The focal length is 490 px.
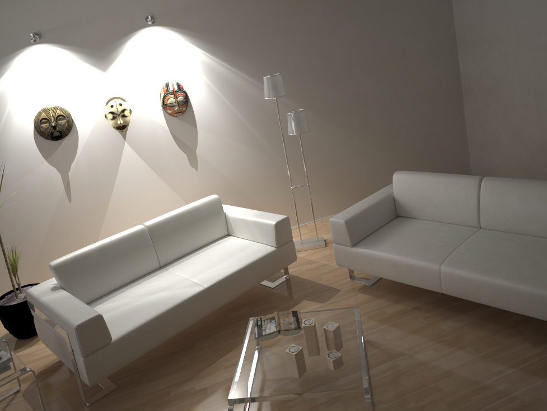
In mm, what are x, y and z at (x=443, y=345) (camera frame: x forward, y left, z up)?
(3102, -1017, -824)

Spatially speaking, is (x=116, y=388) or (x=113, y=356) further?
(x=116, y=388)

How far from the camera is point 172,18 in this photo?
4387mm

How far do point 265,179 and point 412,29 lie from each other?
7.65ft

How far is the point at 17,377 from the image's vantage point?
2.93m

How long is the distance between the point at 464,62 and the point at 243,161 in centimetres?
278

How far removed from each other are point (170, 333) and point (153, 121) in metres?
2.07

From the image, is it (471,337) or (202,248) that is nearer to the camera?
(471,337)

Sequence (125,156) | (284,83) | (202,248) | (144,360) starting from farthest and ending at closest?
(284,83) > (125,156) > (202,248) > (144,360)

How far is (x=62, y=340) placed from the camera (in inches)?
125

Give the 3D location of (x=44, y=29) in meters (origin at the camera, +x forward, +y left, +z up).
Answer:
(4.08, 1.99, 1.51)

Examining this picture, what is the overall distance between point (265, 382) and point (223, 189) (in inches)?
101

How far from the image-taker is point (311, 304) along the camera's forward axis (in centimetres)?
381

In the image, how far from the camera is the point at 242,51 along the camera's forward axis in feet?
15.3

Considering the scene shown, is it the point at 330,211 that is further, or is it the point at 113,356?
the point at 330,211

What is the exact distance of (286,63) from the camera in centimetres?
485

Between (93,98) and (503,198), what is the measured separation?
11.4ft

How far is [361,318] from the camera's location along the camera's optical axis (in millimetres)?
3523

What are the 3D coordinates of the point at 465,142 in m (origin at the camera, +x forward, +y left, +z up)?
(5.78, -2.28, 0.74)

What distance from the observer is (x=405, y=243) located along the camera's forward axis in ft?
11.6

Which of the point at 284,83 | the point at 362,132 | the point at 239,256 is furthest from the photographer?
the point at 362,132

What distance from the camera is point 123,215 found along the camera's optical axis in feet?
15.5

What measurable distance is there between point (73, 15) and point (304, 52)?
2.22m
